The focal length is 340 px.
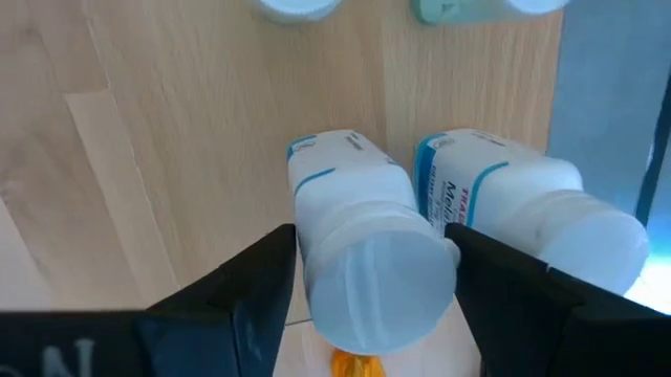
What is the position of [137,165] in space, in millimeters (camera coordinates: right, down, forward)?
(-84, -9, 147)

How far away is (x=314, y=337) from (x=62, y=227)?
17.5cm

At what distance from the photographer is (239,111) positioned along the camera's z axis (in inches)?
5.71

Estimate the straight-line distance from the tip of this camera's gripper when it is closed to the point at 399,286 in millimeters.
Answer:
26

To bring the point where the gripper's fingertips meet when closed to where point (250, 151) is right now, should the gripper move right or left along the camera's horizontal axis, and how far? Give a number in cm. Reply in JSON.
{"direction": "left", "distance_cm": 4.7}

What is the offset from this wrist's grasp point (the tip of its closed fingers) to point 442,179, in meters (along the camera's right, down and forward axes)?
(0.033, -0.022, 0.028)

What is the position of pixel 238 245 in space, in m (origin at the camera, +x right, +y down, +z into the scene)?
(-0.046, 0.028, 0.167)

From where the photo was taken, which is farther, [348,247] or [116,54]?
[116,54]

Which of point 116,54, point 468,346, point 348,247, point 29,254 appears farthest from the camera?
point 468,346

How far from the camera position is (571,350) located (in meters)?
0.057

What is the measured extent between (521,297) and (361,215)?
38 mm

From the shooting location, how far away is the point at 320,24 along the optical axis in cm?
13.9

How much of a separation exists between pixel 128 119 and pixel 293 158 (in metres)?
0.071

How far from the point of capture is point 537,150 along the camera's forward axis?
0.177 metres

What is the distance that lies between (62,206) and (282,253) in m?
0.169

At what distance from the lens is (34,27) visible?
0.159 meters

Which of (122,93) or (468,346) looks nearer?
(122,93)

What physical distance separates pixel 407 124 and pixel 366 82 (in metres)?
0.028

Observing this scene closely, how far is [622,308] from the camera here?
0.199ft

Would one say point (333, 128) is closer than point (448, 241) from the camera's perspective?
No

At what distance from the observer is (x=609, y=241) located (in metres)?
0.094

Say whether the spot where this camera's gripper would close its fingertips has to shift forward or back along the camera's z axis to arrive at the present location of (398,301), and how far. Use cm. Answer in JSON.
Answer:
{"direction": "back", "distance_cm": 2.4}

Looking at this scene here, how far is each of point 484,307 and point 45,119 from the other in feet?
0.700

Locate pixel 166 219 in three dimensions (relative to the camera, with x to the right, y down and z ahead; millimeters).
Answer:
(-76, 14, 156)

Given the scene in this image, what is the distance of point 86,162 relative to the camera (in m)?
0.184

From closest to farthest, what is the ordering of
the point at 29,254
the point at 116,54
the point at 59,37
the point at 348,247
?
the point at 348,247
the point at 116,54
the point at 59,37
the point at 29,254

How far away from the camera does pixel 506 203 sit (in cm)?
10.5
